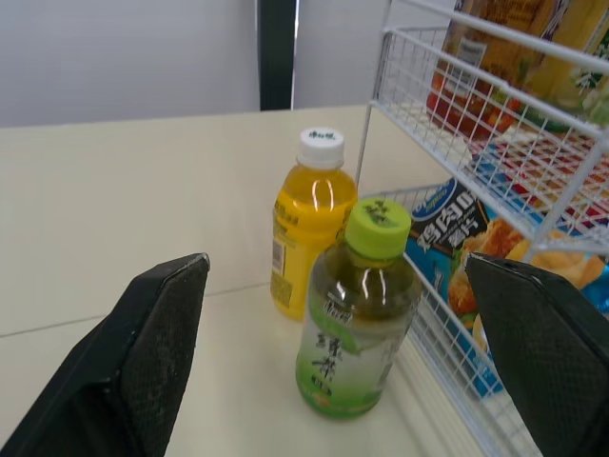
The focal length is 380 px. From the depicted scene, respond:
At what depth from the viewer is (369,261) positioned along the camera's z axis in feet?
0.619

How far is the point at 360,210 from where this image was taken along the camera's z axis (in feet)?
0.600

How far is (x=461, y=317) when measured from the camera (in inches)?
11.11

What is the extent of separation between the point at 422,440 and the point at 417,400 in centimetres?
2.8

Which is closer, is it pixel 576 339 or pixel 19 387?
pixel 576 339

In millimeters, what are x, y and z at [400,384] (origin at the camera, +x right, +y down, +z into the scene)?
(73, 120, 289)

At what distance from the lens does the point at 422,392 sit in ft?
0.933

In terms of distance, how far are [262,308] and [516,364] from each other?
0.268 metres

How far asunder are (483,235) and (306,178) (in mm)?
139

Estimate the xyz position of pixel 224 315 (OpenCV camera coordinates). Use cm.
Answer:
(-7.1, 7.4, 32.3)

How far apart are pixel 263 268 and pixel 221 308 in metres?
0.059

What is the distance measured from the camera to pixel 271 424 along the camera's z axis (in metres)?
0.258

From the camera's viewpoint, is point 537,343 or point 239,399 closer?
point 537,343

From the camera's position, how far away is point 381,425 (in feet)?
0.871

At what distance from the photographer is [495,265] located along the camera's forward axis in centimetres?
8.8

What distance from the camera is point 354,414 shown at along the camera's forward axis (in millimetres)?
256

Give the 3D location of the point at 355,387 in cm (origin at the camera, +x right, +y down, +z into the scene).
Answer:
(3.1, 9.8, 23.2)

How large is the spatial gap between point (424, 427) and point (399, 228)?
175 mm

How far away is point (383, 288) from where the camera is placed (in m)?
0.195
